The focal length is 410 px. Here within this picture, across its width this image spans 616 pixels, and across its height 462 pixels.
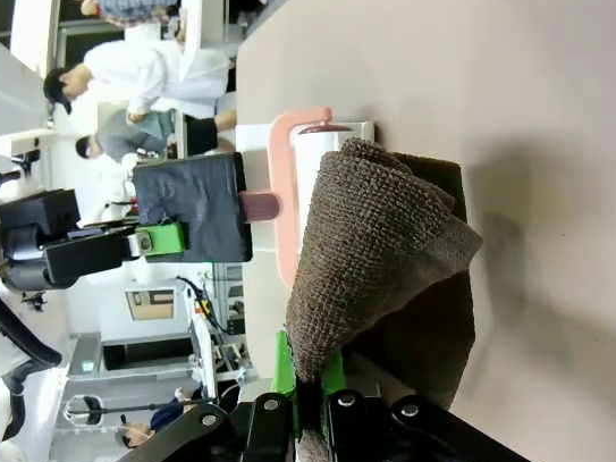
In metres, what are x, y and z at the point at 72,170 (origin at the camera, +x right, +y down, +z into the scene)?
(-2.772, -0.711, 4.318)

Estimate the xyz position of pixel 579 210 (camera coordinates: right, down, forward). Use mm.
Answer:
(117, -9, 152)

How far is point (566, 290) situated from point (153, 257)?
0.282 m

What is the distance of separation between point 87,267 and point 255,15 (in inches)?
145.71

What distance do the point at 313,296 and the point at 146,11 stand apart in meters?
3.794

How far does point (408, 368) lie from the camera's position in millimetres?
141

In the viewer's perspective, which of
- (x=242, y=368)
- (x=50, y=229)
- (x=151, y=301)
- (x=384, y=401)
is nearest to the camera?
(x=384, y=401)

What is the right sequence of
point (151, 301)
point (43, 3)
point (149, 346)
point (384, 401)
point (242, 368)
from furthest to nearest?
point (149, 346) → point (43, 3) → point (151, 301) → point (242, 368) → point (384, 401)

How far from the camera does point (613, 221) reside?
5.34 inches

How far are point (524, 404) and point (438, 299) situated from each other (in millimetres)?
100

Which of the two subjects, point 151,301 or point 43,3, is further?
point 43,3

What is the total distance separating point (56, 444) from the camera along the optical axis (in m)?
3.334

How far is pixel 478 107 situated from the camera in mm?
203

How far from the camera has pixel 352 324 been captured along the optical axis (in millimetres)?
113

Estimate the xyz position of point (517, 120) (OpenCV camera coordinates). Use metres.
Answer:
(0.102, -0.053, 0.179)

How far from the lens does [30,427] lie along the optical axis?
3025mm

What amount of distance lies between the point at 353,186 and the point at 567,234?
113 mm

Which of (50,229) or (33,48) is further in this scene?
(33,48)

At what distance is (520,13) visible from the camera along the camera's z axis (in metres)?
0.163

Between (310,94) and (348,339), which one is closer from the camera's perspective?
(348,339)

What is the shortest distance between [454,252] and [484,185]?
0.102 meters

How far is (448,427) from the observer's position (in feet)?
0.281

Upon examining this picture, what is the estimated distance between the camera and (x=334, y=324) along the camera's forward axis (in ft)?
0.370
